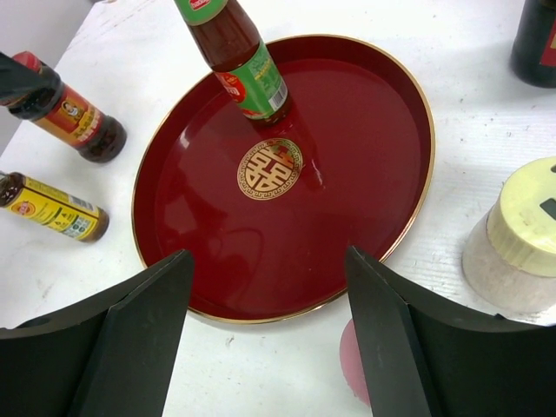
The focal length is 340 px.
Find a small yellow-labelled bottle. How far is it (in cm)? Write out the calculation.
Location: (41, 203)
Edge pixels: (43, 225), (58, 189)
Apparent span = sqrt((58 - 43)^2 + (225 - 189)^2) = 39 px
Real span ≈ 4.0 cm
Distance from the camera = focal length * real span / apparent span = 340 * 4.0 / 39 = 34.9 cm
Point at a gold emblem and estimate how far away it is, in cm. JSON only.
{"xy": [269, 169], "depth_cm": 33.8}
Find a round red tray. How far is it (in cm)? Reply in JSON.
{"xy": [267, 206], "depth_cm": 32.2}
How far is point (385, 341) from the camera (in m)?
0.09
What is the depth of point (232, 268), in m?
0.31
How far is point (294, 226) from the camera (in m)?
0.30
